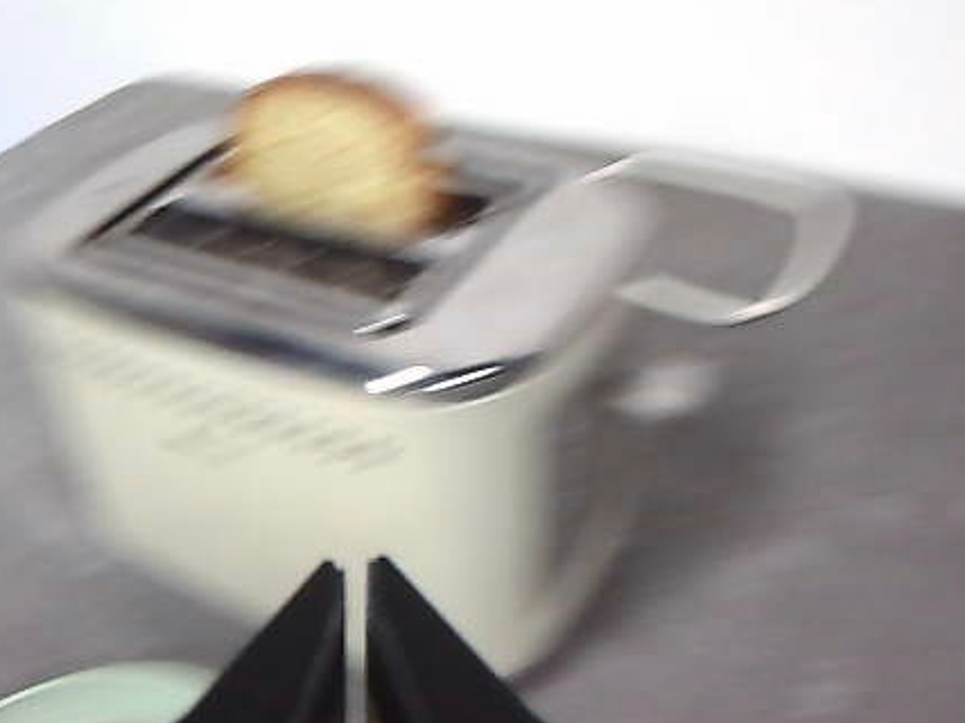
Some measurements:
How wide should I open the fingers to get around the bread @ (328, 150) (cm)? 6.1 cm
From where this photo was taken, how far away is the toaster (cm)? 36.0 cm
